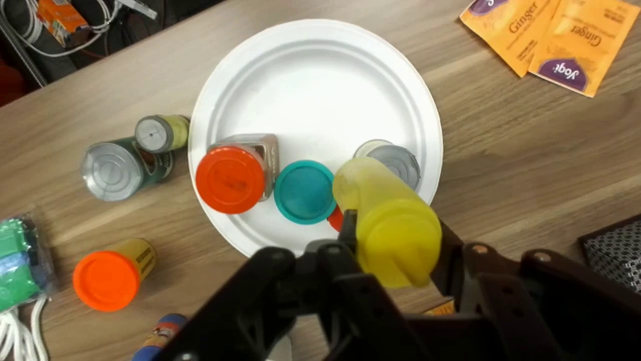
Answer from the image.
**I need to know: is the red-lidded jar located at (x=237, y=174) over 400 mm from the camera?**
No

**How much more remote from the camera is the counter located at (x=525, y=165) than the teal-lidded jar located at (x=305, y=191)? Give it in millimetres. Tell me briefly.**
Roughly 50 mm farther from the camera.

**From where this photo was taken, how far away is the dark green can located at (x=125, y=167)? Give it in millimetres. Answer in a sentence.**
The dark green can located at (x=125, y=167) sits about 270 mm away.

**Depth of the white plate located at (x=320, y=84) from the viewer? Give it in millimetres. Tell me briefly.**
318 mm from the camera.

